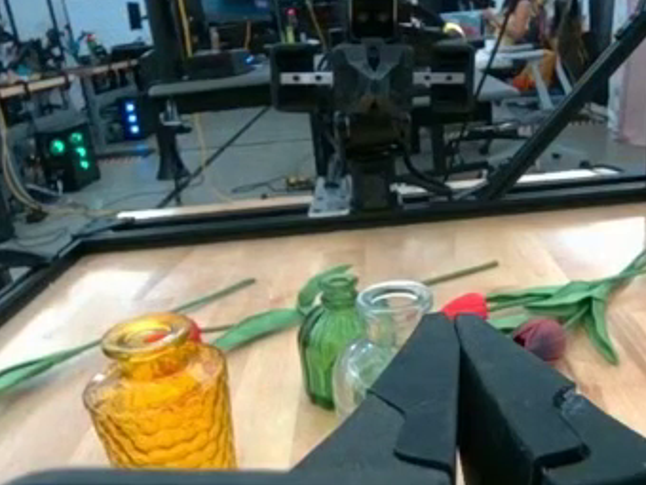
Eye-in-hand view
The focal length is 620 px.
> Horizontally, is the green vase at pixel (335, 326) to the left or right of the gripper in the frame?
Left
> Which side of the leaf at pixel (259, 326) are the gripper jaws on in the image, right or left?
Right
